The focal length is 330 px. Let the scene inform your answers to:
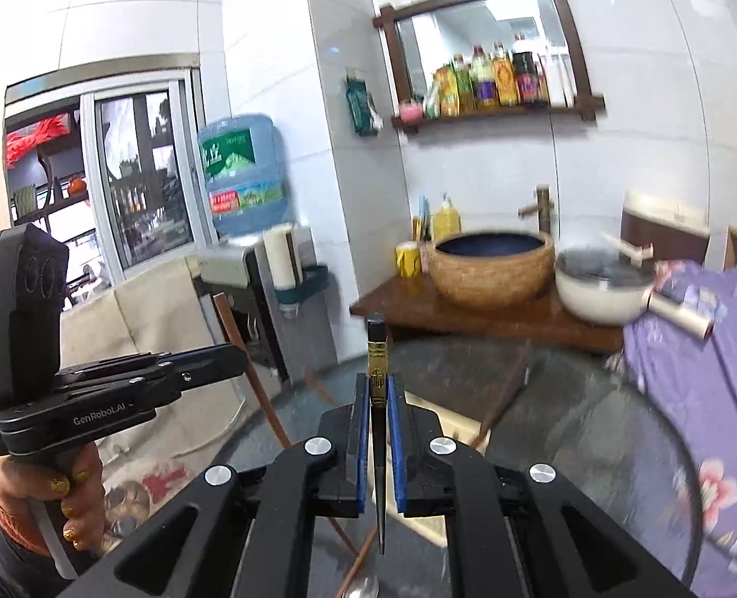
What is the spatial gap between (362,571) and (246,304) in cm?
84.8

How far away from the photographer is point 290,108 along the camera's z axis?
0.92m

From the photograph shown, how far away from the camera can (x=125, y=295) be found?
0.86 metres

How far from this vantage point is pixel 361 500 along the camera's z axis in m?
0.07

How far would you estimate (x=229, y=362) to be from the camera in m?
0.17

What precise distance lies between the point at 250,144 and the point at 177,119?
428 mm

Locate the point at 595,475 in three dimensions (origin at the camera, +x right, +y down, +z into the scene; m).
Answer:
(0.310, 0.245, 0.316)

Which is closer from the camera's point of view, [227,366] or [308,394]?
[227,366]

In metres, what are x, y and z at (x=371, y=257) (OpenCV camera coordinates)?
(0.009, -0.141, 1.109)

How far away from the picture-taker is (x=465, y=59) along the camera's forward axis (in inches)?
33.96

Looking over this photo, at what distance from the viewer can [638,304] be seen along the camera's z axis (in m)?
0.54

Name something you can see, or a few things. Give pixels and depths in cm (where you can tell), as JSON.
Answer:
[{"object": "brown chopstick", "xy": [379, 443]}, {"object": "round table", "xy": [614, 433], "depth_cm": 36.6}, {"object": "tiled wall", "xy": [482, 169], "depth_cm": 105.2}]

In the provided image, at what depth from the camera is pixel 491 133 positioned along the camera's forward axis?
974 mm

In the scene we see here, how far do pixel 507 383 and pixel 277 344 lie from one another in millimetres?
724

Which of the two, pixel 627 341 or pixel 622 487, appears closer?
pixel 622 487

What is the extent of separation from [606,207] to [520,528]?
3.758ft

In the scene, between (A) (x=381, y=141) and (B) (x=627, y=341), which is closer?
(B) (x=627, y=341)

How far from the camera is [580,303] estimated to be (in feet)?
2.10
